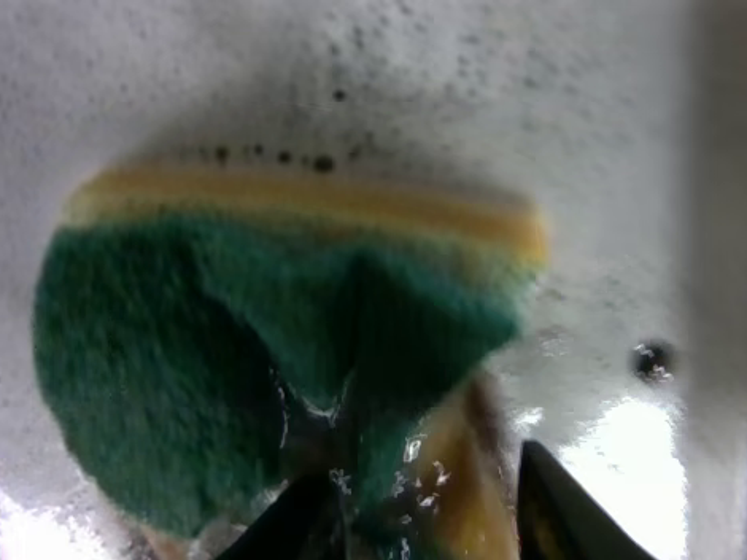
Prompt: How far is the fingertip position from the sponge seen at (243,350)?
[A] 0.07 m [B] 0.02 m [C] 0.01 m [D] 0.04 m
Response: [D]

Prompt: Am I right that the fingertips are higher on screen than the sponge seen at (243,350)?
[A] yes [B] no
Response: [B]

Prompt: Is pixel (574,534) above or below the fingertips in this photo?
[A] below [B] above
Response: [A]

